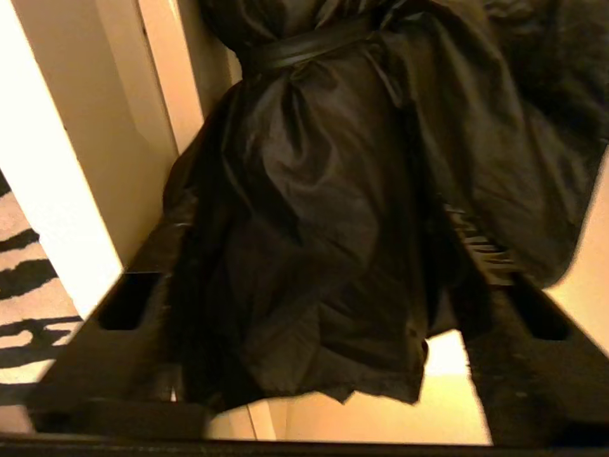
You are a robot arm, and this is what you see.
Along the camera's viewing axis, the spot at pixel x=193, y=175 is 137 mm out.
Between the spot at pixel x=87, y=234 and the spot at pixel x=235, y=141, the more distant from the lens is the spot at pixel x=235, y=141.
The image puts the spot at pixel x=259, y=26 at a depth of 147 mm.
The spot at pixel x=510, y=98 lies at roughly 162 mm from the camera.
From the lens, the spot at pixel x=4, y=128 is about 89 mm away.
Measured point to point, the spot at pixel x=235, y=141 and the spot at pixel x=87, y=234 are 65 mm apart.
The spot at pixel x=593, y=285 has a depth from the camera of 231 mm.
